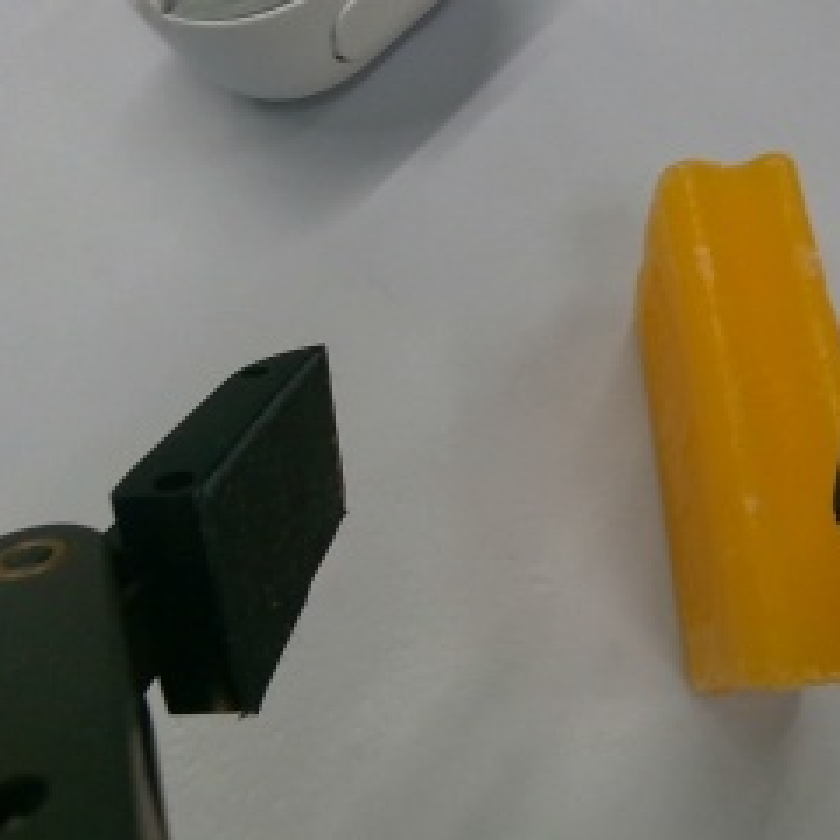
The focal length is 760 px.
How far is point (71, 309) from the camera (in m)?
0.225
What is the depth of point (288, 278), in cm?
22.9
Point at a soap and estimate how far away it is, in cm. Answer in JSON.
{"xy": [792, 621], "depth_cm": 12.9}
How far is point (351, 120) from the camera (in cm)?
25.0
